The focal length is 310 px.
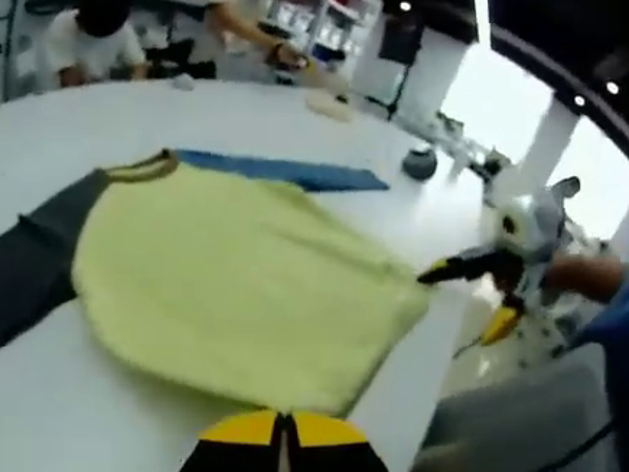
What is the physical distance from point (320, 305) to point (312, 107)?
113.5cm

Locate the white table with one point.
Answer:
(29, 464)

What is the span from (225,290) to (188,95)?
820mm

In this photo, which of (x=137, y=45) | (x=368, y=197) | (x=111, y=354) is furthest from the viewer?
(x=137, y=45)

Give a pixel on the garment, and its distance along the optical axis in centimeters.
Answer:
[245,285], 28.1 centimeters

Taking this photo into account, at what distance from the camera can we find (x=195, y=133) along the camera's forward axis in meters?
0.571

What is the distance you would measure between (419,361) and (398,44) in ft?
7.223

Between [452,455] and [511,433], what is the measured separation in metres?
0.055

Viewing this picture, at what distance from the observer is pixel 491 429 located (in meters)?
0.185

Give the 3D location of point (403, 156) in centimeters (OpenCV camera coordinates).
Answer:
(33.3, -30.0, 109.1)

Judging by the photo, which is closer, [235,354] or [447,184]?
[235,354]

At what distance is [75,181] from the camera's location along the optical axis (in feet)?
1.039

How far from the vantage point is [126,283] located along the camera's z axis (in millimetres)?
225

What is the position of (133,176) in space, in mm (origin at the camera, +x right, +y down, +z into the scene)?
(-238, -87, 355)

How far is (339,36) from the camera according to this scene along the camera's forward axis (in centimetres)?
366.0

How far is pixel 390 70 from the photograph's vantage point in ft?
14.716

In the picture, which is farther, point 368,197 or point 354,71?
point 354,71

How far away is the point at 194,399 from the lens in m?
0.176

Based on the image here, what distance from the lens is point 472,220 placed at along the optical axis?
0.805 m
